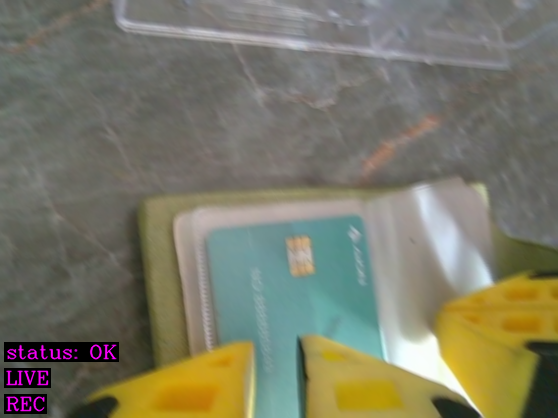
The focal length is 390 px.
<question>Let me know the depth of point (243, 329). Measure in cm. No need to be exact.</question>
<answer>approximately 10 cm</answer>
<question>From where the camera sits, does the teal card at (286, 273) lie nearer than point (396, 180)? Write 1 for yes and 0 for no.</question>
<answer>1</answer>
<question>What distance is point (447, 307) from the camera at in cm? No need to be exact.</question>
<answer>approximately 14 cm</answer>
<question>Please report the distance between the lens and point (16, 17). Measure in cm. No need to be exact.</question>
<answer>approximately 10 cm</answer>
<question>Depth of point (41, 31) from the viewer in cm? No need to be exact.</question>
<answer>approximately 10 cm</answer>
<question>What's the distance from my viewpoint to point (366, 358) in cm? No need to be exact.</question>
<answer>approximately 8 cm</answer>
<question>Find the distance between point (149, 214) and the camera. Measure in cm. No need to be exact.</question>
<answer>approximately 11 cm</answer>
